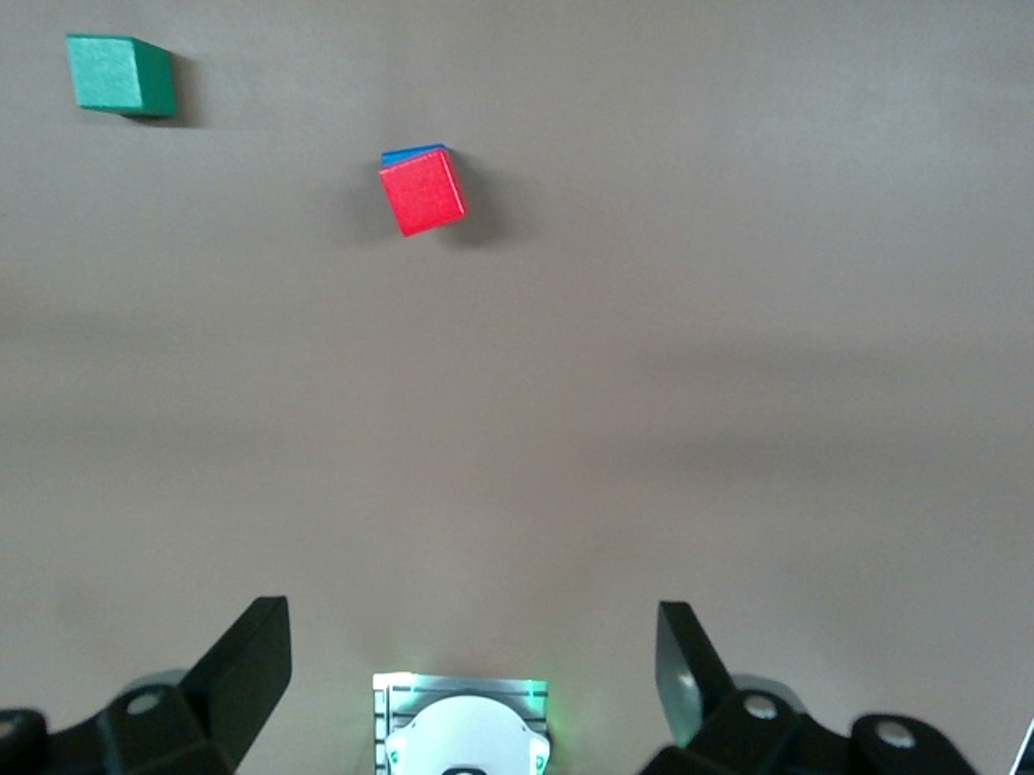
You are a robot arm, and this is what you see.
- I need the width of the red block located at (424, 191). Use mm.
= 52
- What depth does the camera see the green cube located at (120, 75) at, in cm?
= 45.7
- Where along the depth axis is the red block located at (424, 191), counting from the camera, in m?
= 0.461
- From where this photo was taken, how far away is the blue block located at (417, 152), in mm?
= 477
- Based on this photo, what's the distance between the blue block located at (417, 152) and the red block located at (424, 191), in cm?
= 4.0
